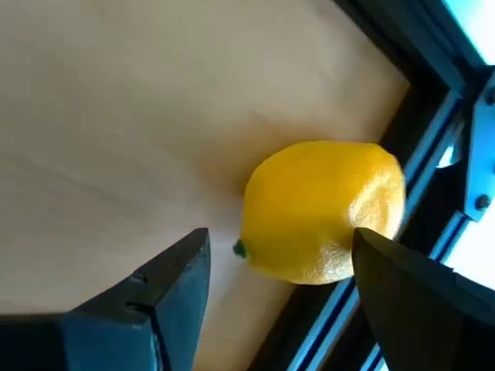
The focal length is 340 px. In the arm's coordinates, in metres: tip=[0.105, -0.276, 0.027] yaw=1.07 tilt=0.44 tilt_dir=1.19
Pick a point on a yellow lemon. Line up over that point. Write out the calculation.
Yellow lemon: at (325, 212)
Going straight down, the gripper lands at: (281, 243)
Offset right in the image ≈ 0.012 m
Offset up in the image ≈ 0.011 m
Image right, in the arm's axes = (cos(yaw), sin(yaw)) = (cos(1.07), sin(1.07)) = (0.480, 0.877)
Image up, in the arm's axes = (-sin(yaw), cos(yaw)) = (-0.877, 0.480)
Move = offset right * image right + offset up * image up = 0.012 * (0.480, 0.877) + 0.011 * (-0.877, 0.480) = (-0.004, 0.016) m
Goal = tip + move = (0.105, -0.276) + (-0.004, 0.016) = (0.101, -0.260) m
Length of the move = sqrt((-0.004)^2 + 0.016^2) = 0.016 m
Lined up before the move (within 0.02 m)? 0.016 < 0.02, so yes
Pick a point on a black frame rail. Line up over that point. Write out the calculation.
Black frame rail: at (444, 124)
Going straight down, the gripper lands at: (281, 243)
Offset right in the image ≈ 0.094 m
Offset up in the image ≈ 0.031 m
Image right, in the arm's axes = (cos(yaw), sin(yaw)) = (cos(1.07), sin(1.07)) = (0.480, 0.877)
Image up, in the arm's axes = (-sin(yaw), cos(yaw)) = (-0.877, 0.480)
Move = offset right * image right + offset up * image up = 0.094 * (0.480, 0.877) + 0.031 * (-0.877, 0.480) = (0.018, 0.097) m
Goal = tip + move = (0.105, -0.276) + (0.018, 0.097) = (0.123, -0.179) m
Length of the move = sqrt(0.018^2 + 0.097^2) = 0.099 m
Lined up before the move (within 0.02 m)? 0.099 >= 0.02, so no
